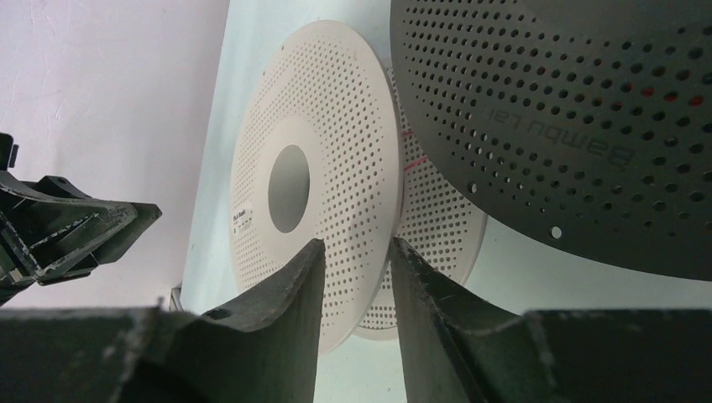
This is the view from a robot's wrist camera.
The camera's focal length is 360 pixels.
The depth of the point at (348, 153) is 17 cm.
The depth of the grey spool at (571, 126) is 9 cm.
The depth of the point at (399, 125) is 15 cm.
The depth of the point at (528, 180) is 10 cm.
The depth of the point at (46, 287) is 60 cm.
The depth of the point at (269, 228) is 24 cm.
